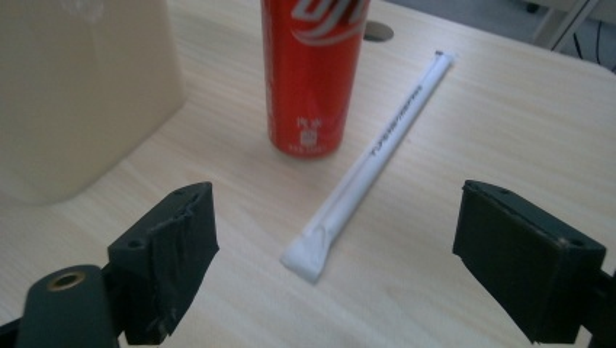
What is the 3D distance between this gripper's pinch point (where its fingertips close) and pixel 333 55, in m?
0.09

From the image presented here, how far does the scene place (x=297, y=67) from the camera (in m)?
0.17

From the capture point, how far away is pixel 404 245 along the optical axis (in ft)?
0.63

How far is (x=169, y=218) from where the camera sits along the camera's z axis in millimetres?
72

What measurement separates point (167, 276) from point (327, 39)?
0.432 ft

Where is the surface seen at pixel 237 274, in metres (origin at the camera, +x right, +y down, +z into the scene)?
(-0.038, 0.055, 0.174)

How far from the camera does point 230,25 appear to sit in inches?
13.40

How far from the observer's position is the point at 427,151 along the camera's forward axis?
0.793 feet

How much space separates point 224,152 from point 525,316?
7.73 inches

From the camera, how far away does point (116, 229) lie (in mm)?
185

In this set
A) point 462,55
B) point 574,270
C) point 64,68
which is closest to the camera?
point 574,270

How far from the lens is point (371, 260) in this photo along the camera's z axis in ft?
0.60

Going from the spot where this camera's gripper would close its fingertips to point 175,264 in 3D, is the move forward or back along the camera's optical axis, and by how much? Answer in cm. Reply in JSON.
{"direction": "back", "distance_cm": 4.0}

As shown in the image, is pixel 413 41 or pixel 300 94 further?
pixel 413 41

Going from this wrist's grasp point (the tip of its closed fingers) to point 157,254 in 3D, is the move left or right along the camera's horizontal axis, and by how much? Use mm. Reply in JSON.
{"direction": "left", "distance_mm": 40}

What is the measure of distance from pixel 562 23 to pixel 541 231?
1.62m

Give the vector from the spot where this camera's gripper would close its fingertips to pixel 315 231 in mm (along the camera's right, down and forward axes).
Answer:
(-3, 26, 81)

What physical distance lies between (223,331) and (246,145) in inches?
4.95

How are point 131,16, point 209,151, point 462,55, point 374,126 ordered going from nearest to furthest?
point 131,16 → point 209,151 → point 374,126 → point 462,55

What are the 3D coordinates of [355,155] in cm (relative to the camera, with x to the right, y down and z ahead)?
(3.6, -1.4, 23.4)

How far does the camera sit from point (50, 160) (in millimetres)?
174

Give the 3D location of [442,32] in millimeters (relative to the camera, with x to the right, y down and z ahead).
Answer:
(156, -165, 361)

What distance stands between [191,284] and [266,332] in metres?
0.09

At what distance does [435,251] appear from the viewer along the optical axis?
0.625ft

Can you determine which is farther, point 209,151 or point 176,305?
point 209,151

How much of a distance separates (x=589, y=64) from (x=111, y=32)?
0.45 meters

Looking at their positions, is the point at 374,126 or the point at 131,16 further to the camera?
the point at 374,126
